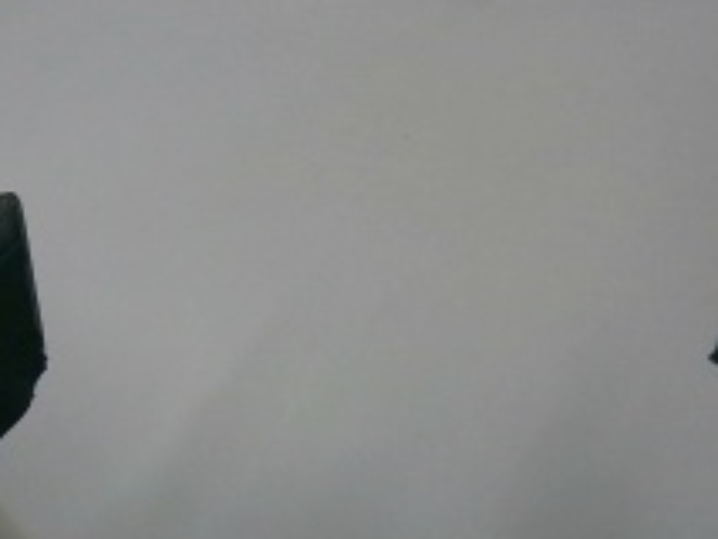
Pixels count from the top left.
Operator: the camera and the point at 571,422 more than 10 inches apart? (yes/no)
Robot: No.
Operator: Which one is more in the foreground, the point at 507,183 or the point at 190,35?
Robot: point at 507,183
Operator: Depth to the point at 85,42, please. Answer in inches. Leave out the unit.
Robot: 15.0
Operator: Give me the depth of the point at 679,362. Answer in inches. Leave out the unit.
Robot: 7.7
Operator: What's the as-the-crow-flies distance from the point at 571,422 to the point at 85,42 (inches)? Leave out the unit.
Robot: 12.7
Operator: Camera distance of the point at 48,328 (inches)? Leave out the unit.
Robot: 9.1
